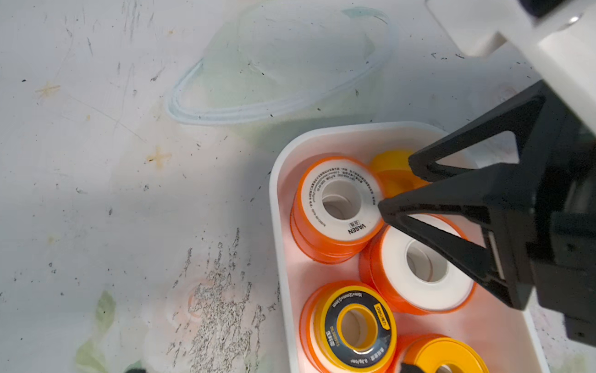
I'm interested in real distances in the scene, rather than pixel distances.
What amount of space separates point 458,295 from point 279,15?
1.079 ft

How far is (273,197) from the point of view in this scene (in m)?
0.226

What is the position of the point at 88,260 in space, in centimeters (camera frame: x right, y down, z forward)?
(-18.3, 6.1, 25.2)

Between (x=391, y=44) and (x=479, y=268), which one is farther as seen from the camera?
(x=391, y=44)

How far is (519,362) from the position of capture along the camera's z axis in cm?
22.9

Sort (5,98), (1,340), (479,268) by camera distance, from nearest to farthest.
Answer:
(479,268)
(1,340)
(5,98)

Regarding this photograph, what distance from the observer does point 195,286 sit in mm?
258

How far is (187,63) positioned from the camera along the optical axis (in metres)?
0.332

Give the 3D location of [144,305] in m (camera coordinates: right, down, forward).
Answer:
(-0.130, 0.094, 0.247)

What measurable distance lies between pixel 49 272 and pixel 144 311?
0.089m

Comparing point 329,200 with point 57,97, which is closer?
point 329,200

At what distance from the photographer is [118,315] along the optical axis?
241 millimetres

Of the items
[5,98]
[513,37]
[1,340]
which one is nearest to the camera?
[513,37]

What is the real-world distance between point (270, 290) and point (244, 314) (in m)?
0.029

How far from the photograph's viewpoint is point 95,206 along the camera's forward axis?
0.268 metres

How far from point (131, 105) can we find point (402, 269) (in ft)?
0.957

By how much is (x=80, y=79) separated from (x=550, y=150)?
1.262ft

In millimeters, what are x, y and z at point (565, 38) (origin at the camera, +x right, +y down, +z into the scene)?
(72, -38, 92)

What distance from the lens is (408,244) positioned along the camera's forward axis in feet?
0.809

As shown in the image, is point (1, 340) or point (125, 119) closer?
point (1, 340)

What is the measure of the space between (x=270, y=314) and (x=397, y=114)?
23.4 centimetres

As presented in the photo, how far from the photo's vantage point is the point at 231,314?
0.255m

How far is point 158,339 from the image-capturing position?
24.0 centimetres
